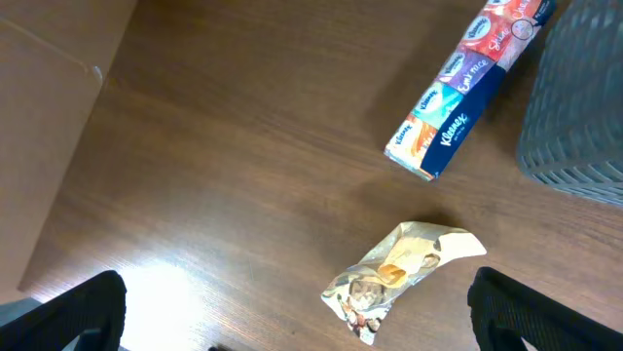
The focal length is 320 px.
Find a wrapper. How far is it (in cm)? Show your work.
Position in the image: (422, 245)
Edges: (342, 319), (455, 228)
Span in pixels = √((455 − 342)² + (319 − 228)²) = 145 px
Actual span ≈ 17.2 cm
Depth = focal length × actual span ÷ span in pixels = 320 × 17.2 ÷ 145 = 38.0 cm
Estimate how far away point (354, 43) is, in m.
0.480
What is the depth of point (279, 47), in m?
0.501
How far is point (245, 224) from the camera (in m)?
0.472
